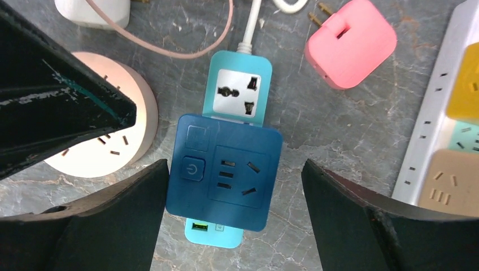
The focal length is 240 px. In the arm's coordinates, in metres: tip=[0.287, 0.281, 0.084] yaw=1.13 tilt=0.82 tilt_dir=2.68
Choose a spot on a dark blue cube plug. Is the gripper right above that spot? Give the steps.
Dark blue cube plug: pixel (226, 172)
Where the gripper would land: (235, 163)
Error right in the picture ≈ -0.005 m
Error up in the picture ≈ -0.003 m
Picture right, in the arm's axes = (cos(yaw), sin(yaw)) = (cos(1.13), sin(1.13)) = (0.427, 0.904)
Picture up, in the arm's axes = (-sin(yaw), cos(yaw)) = (-0.904, 0.427)
Move = error right · picture right + error up · picture up = -0.005 · (0.427, 0.904) + (-0.003) · (-0.904, 0.427) = (0.001, -0.006) m
Target = tip + move = (0.287, 0.281) + (0.001, -0.006) = (0.288, 0.275) m
Distance to move = √(0.001² + (-0.006)²) = 0.006 m
Lined up (within 0.02 m)? 0.006 < 0.02, so yes
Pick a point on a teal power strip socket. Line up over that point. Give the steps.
Teal power strip socket: pixel (239, 84)
Where the gripper would land: (235, 163)
Error right in the picture ≈ 0.003 m
Error up in the picture ≈ 0.054 m
Picture right, in the arm's axes = (cos(yaw), sin(yaw)) = (cos(1.13), sin(1.13)) = (0.427, 0.904)
Picture up, in the arm's axes = (-sin(yaw), cos(yaw)) = (-0.904, 0.427)
Move = error right · picture right + error up · picture up = 0.003 · (0.427, 0.904) + 0.054 · (-0.904, 0.427) = (-0.048, 0.026) m
Target = tip + move = (0.287, 0.281) + (-0.048, 0.026) = (0.239, 0.307) m
Distance to move = √((-0.048)² + 0.026²) = 0.055 m
Lined up already (within 0.02 m)? 0.055 ≥ 0.02, so no
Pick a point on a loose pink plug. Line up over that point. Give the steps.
Loose pink plug: pixel (350, 42)
Where the gripper would land: (235, 163)
Error right in the picture ≈ 0.095 m
Error up in the picture ≈ 0.091 m
Picture right, in the arm's axes = (cos(yaw), sin(yaw)) = (cos(1.13), sin(1.13)) = (0.427, 0.904)
Picture up, in the arm's axes = (-sin(yaw), cos(yaw)) = (-0.904, 0.427)
Move = error right · picture right + error up · picture up = 0.095 · (0.427, 0.904) + 0.091 · (-0.904, 0.427) = (-0.042, 0.125) m
Target = tip + move = (0.287, 0.281) + (-0.042, 0.125) = (0.245, 0.406) m
Distance to move = √((-0.042)² + 0.125²) = 0.132 m
Lined up already (within 0.02 m)? 0.132 ≥ 0.02, so no
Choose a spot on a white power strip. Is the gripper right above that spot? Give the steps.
White power strip: pixel (435, 113)
Where the gripper would land: (235, 163)
Error right in the picture ≈ 0.168 m
Error up in the picture ≈ 0.033 m
Picture right, in the arm's axes = (cos(yaw), sin(yaw)) = (cos(1.13), sin(1.13)) = (0.427, 0.904)
Picture up, in the arm's axes = (-sin(yaw), cos(yaw)) = (-0.904, 0.427)
Move = error right · picture right + error up · picture up = 0.168 · (0.427, 0.904) + 0.033 · (-0.904, 0.427) = (0.042, 0.166) m
Target = tip + move = (0.287, 0.281) + (0.042, 0.166) = (0.329, 0.447) m
Distance to move = √(0.042² + 0.166²) = 0.171 m
Lined up (within 0.02 m)? 0.171 ≥ 0.02, so no
